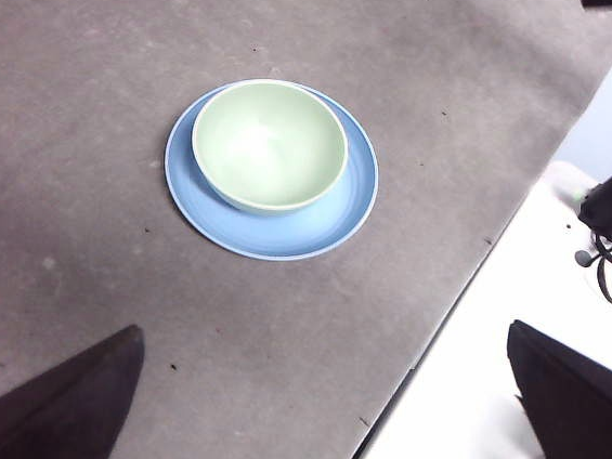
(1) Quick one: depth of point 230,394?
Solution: 39.6 centimeters
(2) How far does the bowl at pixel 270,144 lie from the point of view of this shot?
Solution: 49.0 centimeters
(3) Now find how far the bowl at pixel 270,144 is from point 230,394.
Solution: 23.7 centimeters
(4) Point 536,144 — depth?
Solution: 56.2 centimeters
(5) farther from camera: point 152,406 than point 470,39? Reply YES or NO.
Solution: NO
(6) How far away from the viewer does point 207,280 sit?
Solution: 43.2 centimeters
